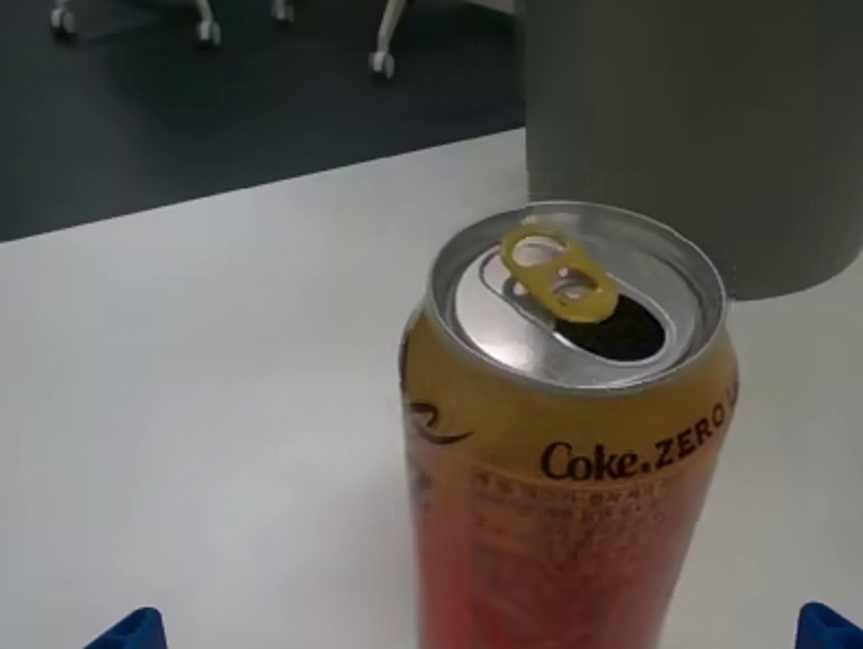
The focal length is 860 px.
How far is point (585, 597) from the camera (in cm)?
17.1
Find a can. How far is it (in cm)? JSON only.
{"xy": [568, 417], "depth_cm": 14.0}
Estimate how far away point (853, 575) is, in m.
0.259
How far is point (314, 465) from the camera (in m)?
0.286
